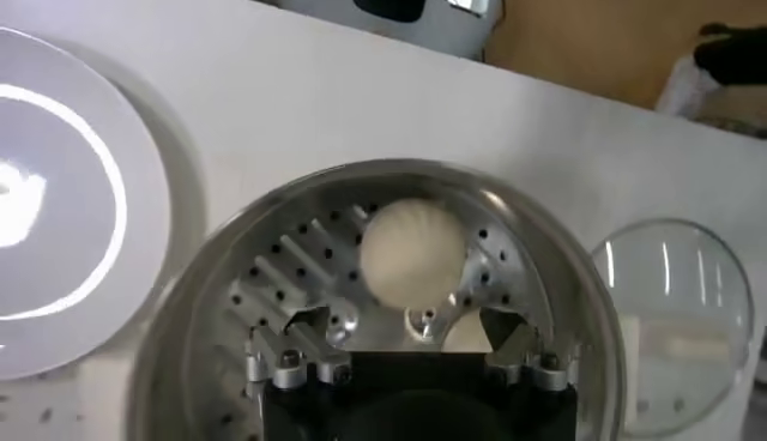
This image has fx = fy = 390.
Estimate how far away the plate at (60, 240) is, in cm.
37.3
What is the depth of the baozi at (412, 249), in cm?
26.5
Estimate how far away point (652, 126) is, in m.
0.494
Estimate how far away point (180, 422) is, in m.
0.262
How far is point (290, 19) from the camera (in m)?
0.407
